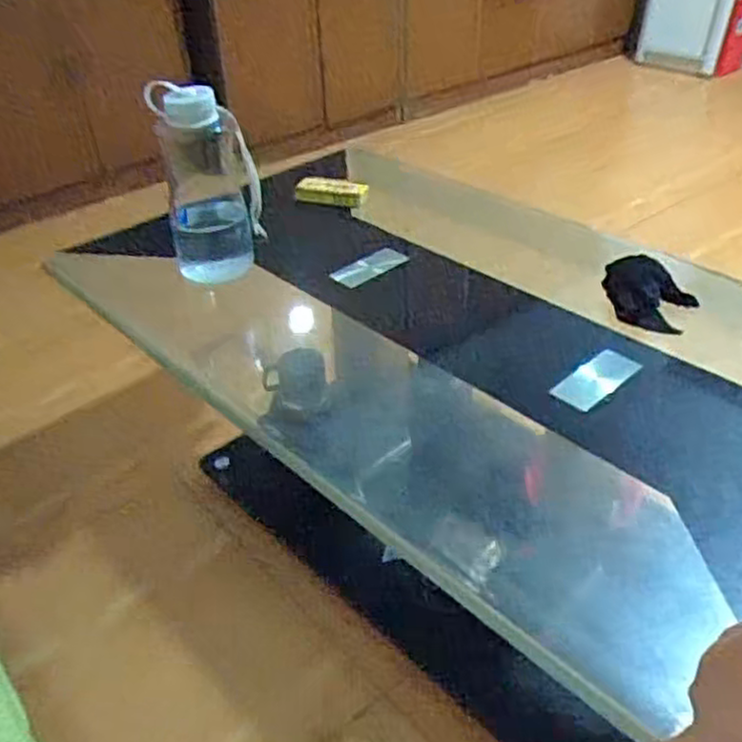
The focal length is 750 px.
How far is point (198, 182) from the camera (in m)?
1.038
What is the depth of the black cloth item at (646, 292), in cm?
102.9
